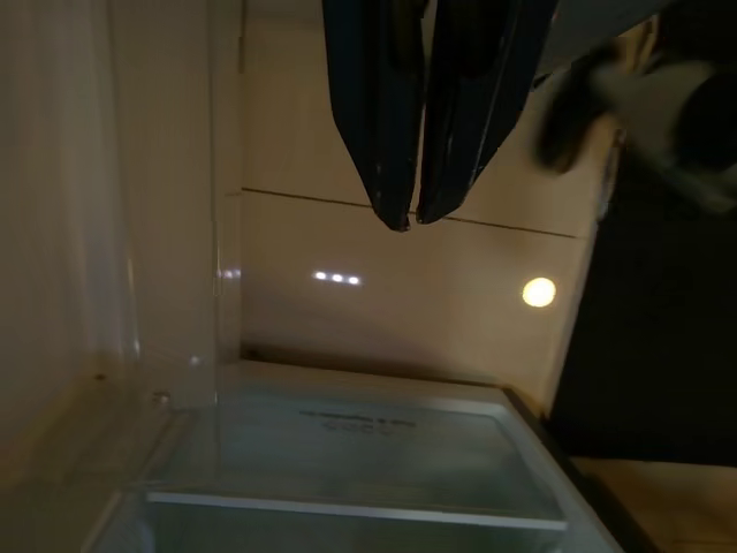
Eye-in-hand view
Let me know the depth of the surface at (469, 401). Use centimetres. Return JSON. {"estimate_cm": 70.0}
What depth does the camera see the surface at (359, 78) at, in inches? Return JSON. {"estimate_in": 2.7}
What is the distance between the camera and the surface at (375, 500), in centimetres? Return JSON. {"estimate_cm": 45.3}
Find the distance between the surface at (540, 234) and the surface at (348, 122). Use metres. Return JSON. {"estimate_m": 0.703}
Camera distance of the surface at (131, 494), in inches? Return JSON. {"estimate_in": 15.4}
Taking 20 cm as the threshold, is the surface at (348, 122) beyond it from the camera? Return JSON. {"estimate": false}
